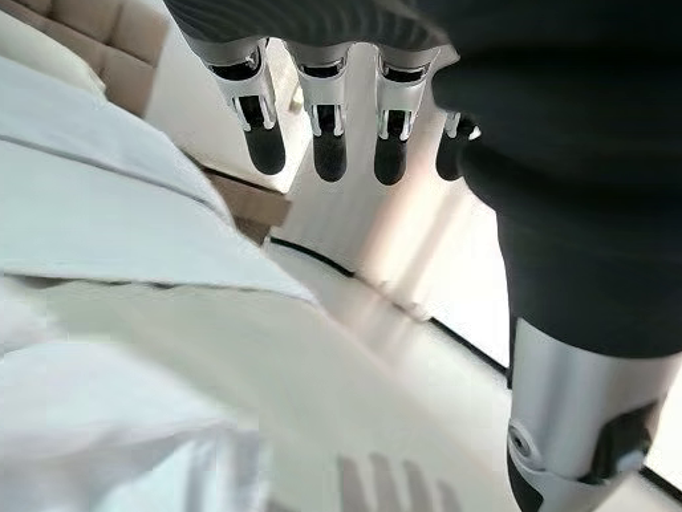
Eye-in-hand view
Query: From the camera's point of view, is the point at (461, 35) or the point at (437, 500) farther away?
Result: Farther: the point at (437, 500)
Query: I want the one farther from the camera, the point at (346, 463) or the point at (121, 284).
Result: The point at (121, 284) is further away.
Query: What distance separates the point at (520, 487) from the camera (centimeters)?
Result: Close to 8.7 cm.
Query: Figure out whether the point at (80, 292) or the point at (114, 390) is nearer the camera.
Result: The point at (114, 390) is nearer the lens.
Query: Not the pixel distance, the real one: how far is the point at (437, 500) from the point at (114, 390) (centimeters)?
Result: Straight line: 24.3 cm.
